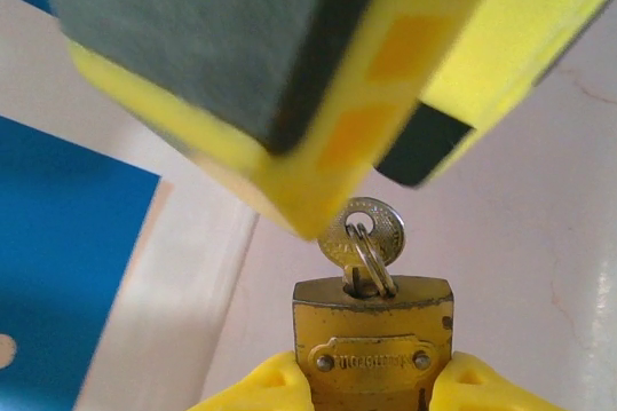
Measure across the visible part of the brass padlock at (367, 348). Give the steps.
Actual size ~ 2.9 cm
Opposite edges: (295, 351), (451, 346)
Size in pixels = sqrt((451 - 295)**2 + (351 - 346)**2) = 156 px
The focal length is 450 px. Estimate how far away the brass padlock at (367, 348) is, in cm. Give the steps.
Depth = focal length * actual size / size in pixels = 450 * 2.9 / 156 = 8.4 cm
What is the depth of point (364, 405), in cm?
8.2
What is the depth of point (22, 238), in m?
0.465
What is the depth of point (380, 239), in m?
0.087
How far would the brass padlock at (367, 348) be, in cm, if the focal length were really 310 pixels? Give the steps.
Depth = focal length * actual size / size in pixels = 310 * 2.9 / 156 = 5.8 cm
